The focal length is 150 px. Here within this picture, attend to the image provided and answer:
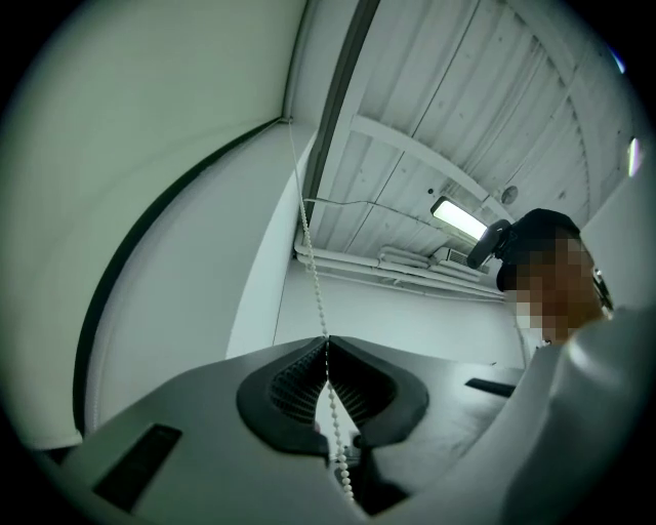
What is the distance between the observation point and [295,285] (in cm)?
178.6

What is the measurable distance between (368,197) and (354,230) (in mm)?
442

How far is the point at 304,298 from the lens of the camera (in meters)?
1.74

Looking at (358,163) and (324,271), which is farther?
(324,271)

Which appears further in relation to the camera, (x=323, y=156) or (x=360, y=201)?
(x=360, y=201)

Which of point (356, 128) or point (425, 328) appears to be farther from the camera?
point (425, 328)

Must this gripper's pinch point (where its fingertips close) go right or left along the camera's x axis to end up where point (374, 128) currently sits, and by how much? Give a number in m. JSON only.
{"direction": "right", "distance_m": 0.294}

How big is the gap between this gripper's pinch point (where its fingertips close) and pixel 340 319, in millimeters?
1743

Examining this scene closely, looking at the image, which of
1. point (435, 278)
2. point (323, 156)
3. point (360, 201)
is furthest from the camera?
point (435, 278)

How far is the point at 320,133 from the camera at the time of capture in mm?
966

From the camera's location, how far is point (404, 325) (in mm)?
1879

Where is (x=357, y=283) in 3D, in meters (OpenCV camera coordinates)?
(0.387, 0.280, 2.005)

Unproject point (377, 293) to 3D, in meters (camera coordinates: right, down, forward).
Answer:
(0.670, 0.424, 2.003)

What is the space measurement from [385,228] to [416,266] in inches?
28.89

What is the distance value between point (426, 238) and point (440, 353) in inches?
67.07

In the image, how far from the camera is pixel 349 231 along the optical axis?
1767 millimetres

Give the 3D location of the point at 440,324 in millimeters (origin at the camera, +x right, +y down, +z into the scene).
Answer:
(1748, 970, 2004)

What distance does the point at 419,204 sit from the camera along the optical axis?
140.9 cm

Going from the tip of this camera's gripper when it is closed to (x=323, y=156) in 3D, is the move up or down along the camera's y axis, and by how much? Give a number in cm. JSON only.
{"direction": "up", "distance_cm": 91.3}

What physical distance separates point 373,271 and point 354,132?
139.3 centimetres

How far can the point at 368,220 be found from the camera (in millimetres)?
1631

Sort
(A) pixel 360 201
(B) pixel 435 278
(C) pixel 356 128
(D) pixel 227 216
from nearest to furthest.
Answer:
(D) pixel 227 216, (C) pixel 356 128, (A) pixel 360 201, (B) pixel 435 278

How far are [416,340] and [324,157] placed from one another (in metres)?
2.40

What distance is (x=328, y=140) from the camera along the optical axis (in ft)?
3.31

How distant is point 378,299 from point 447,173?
1.60m

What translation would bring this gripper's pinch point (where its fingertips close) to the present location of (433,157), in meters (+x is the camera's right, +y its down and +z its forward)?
(0.765, -0.826, 0.767)

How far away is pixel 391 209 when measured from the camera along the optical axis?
1.49 m
